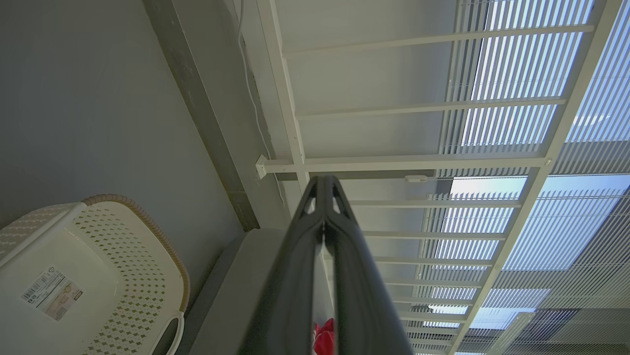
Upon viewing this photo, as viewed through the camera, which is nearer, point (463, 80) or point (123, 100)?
point (123, 100)

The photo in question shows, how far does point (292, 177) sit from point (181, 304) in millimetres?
781

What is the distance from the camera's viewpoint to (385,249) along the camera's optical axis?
120.8 cm

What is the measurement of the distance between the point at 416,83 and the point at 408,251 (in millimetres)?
795

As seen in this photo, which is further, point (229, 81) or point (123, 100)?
point (229, 81)

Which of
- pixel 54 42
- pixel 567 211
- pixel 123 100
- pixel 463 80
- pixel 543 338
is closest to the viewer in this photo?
pixel 54 42

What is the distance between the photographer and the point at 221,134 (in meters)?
0.705

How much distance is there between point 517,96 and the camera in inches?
32.43

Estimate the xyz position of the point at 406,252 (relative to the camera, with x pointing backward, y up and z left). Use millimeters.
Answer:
(-1199, -423, -460)

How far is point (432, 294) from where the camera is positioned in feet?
4.398

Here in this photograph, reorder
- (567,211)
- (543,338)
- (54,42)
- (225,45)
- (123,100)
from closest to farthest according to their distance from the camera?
1. (54,42)
2. (123,100)
3. (225,45)
4. (567,211)
5. (543,338)

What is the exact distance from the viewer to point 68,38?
0.380 m

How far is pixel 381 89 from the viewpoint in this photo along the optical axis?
94.5cm

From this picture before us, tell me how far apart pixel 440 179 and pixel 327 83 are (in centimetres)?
62.7

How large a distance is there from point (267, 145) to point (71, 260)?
28.90 inches

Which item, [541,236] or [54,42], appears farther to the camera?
[541,236]

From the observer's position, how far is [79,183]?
0.398m

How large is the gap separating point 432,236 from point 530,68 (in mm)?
734

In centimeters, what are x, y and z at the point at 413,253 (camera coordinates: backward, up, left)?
(-119.5, -42.7, -49.3)

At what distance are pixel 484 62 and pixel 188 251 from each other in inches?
43.49

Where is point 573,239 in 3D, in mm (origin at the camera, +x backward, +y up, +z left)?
(-1108, -348, -1268)

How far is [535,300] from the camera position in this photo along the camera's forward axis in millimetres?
1392

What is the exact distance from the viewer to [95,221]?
370 mm
